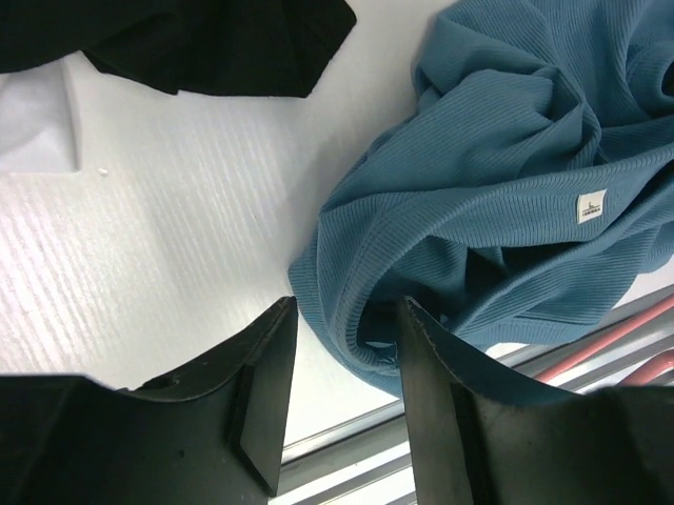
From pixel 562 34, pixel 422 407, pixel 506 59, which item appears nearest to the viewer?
pixel 422 407

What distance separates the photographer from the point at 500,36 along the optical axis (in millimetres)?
196

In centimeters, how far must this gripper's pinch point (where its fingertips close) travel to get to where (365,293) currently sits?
0.9

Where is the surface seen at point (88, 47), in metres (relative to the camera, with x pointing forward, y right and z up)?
(0.145, -0.091, 0.074)

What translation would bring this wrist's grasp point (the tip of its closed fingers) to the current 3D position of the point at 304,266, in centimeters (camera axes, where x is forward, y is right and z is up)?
(5.2, -1.9, 1.3)

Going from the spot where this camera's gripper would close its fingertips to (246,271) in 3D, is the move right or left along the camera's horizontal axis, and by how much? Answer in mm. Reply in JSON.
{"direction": "left", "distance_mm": 48}

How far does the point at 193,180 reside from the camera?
187mm

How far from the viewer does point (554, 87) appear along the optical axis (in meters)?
0.177

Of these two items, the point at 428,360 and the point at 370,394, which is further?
the point at 370,394

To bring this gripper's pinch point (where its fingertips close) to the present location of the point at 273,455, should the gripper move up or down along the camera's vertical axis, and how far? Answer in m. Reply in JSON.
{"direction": "down", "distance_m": 0.030}

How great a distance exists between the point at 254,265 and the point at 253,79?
86 millimetres

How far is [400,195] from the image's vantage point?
0.527 ft

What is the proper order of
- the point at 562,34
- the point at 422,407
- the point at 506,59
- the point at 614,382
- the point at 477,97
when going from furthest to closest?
the point at 614,382
the point at 562,34
the point at 506,59
the point at 477,97
the point at 422,407

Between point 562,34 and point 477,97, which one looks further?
point 562,34

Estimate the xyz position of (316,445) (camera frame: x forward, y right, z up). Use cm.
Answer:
(23.8, -1.5, -11.2)

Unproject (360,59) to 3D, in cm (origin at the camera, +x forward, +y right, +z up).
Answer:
(19.5, 0.9, 9.2)

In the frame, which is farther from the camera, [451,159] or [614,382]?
[614,382]

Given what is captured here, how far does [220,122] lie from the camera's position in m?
0.184

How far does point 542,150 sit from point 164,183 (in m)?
0.163

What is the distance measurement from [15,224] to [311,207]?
12.7 centimetres

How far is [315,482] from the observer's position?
242mm

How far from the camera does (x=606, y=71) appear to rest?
20.2 cm

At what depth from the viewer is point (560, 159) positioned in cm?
17.7

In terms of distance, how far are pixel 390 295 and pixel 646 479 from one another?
0.559 ft

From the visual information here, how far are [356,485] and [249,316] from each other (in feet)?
0.430

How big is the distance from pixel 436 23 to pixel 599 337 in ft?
0.762

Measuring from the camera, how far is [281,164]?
0.196 m
